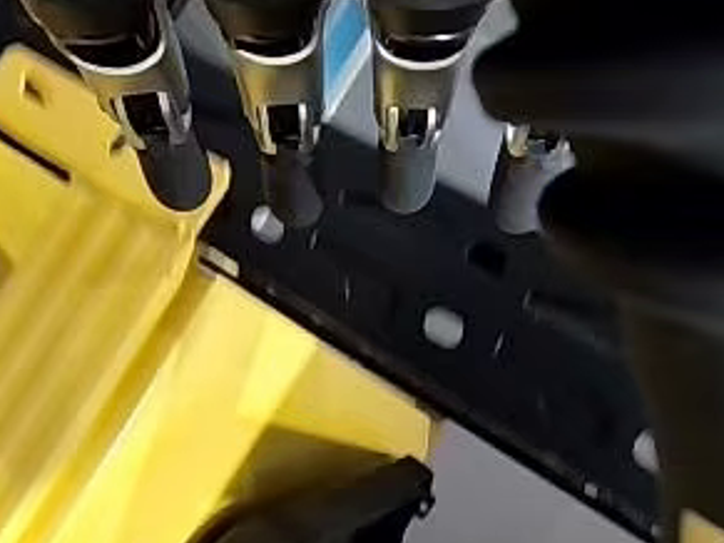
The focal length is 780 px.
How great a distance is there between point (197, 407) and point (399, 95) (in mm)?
128

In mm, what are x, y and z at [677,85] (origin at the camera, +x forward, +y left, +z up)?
(52, -20, 11)

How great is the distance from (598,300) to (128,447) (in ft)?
0.429

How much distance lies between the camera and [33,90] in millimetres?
233

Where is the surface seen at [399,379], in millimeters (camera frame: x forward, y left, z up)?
(191, -9, -27)

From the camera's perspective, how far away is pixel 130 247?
210mm

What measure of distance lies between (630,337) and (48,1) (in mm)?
85

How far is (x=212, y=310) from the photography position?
222mm

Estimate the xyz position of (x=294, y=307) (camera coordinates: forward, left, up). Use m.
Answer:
(0.198, 0.017, -0.009)

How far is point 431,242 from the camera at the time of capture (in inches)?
7.68

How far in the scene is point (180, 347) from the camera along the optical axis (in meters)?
0.214

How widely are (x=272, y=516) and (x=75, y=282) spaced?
0.500 feet

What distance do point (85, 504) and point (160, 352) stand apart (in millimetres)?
46

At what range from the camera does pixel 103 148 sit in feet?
0.709

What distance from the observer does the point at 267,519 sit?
316 millimetres

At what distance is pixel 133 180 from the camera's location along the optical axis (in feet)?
0.693

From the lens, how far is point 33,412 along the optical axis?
7.85 inches

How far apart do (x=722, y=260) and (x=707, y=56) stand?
0.043 ft
